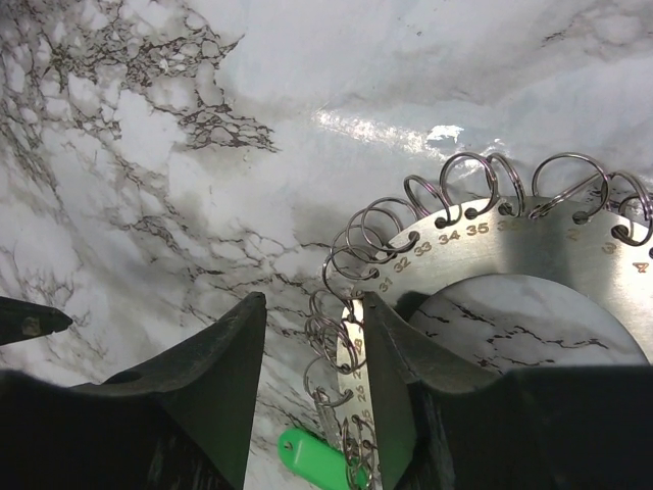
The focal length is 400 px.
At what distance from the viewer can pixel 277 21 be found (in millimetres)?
180

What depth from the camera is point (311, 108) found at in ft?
0.58

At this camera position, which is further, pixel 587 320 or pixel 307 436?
pixel 307 436

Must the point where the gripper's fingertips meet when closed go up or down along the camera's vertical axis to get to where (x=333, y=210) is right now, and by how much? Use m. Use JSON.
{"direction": "up", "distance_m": 0.036}

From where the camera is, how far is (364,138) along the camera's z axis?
16.6 cm

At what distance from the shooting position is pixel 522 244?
13.8 cm

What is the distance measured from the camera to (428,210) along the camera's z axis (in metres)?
0.16

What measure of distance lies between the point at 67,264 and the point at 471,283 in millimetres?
293

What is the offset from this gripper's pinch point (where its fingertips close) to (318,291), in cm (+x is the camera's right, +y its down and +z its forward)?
(0.1, 0.1, 3.7)

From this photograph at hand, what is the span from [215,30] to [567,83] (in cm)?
16.2

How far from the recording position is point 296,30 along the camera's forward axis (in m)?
0.18

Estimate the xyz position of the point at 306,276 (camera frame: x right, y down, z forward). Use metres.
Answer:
(-0.011, 0.014, 0.189)

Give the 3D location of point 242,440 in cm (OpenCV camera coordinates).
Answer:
(-2.4, 5.2, 10.8)

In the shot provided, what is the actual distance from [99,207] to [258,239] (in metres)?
0.14

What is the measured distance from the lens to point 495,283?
0.480 ft

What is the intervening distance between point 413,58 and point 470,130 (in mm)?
36

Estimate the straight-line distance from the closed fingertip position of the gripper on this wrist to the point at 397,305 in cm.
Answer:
3.7

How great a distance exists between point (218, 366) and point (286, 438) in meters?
0.14

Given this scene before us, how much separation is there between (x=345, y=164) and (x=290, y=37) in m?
0.06

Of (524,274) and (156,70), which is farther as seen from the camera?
(156,70)

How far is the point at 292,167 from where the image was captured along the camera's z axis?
0.19 m

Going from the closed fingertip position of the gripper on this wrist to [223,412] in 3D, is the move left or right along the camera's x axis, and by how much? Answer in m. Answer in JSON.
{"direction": "left", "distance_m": 0.018}

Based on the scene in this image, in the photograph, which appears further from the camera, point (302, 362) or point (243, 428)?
point (302, 362)

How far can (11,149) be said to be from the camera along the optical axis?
0.32 metres

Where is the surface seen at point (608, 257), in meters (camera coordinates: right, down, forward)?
(0.089, 0.003, 0.126)

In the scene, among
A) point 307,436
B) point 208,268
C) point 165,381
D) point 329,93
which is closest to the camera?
point 165,381

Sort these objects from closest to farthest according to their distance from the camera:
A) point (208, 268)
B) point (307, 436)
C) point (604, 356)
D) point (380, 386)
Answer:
point (380, 386), point (604, 356), point (307, 436), point (208, 268)
